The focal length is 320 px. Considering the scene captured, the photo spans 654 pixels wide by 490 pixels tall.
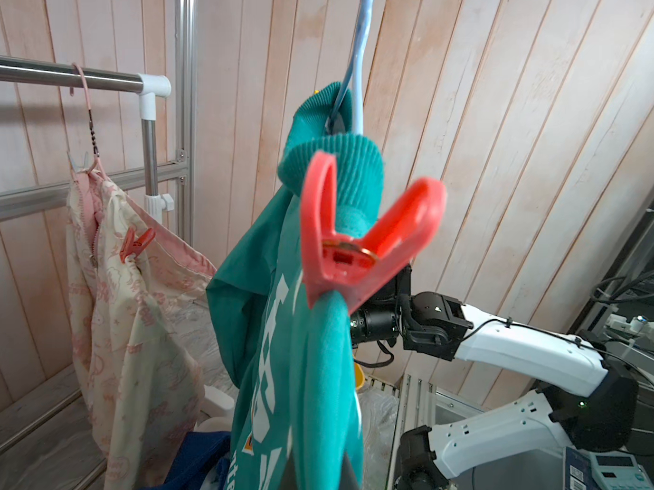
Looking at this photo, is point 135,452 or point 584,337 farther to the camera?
point 584,337

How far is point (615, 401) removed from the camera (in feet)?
1.322

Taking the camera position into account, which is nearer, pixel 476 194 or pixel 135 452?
pixel 135 452

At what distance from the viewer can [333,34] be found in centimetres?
69.0

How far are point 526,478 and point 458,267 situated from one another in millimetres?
444

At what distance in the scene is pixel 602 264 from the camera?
0.655 meters

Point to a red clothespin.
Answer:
[346,271]

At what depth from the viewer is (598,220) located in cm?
63.7

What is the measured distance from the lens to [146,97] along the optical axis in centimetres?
47.0

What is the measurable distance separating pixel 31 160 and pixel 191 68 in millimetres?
392

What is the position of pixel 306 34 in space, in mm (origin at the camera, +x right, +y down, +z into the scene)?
(-46, -422, 704)

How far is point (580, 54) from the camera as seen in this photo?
57.8 centimetres

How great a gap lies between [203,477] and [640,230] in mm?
822

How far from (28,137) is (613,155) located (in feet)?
3.383

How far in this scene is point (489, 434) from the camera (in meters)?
0.484

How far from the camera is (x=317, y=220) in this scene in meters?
0.079

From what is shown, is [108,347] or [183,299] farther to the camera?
[183,299]

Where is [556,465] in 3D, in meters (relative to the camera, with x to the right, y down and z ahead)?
(0.521, 0.470, 0.719)
